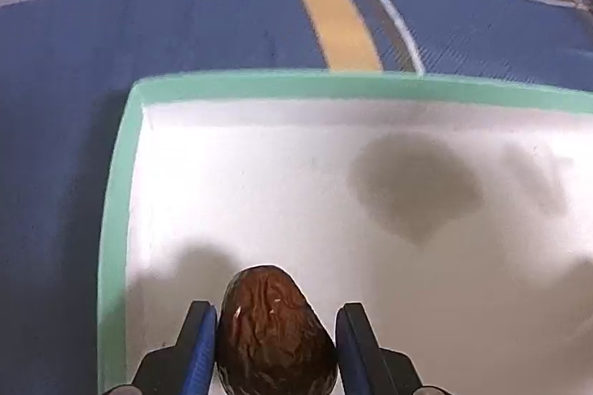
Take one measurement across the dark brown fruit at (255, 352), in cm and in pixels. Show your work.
Real size ≈ 3.1 cm
Edge pixels: (219, 376), (316, 315)
Apparent size = sqrt((316 - 219)^2 + (376 - 315)^2) = 115 px
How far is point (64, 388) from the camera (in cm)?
13.4
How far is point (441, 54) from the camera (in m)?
0.208
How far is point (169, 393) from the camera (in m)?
0.079
